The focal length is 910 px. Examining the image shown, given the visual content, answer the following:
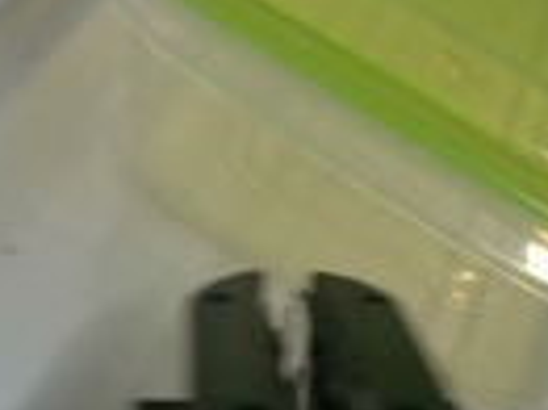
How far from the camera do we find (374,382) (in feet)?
0.277

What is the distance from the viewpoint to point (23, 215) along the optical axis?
0.439ft

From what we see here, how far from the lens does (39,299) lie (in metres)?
0.127

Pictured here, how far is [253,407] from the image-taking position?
3.22 inches

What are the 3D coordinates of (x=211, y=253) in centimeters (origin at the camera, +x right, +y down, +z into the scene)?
(-1.0, 0.8, 14.2)

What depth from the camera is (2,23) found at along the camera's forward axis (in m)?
0.154

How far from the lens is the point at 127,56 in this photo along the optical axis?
0.160 meters

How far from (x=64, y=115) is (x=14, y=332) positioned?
0.041 metres

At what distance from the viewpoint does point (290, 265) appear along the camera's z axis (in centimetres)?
14.6

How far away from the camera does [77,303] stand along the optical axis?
0.129 metres

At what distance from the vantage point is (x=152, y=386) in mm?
125

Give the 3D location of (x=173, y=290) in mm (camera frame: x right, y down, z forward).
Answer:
(-15, 13, 136)

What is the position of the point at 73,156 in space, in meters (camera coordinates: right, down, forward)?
(-0.032, -0.007, 0.143)
